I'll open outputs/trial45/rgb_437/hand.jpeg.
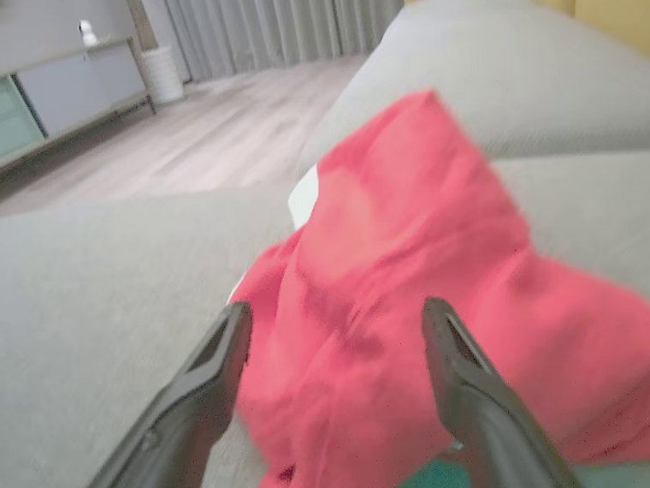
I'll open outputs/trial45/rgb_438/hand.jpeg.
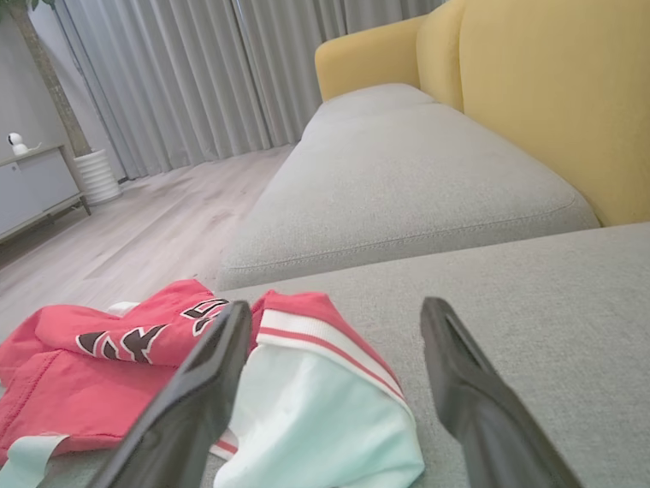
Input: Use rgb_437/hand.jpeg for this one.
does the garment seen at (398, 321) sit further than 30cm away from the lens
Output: nope
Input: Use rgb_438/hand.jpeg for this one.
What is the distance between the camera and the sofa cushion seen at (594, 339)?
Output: 24.7cm
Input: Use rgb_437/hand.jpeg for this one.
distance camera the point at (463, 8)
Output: 147.4cm
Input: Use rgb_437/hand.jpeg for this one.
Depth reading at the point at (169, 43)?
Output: 369.1cm
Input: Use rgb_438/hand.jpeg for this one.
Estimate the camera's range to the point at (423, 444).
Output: 20.4cm
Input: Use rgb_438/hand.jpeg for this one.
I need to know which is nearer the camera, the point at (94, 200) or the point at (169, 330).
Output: the point at (169, 330)
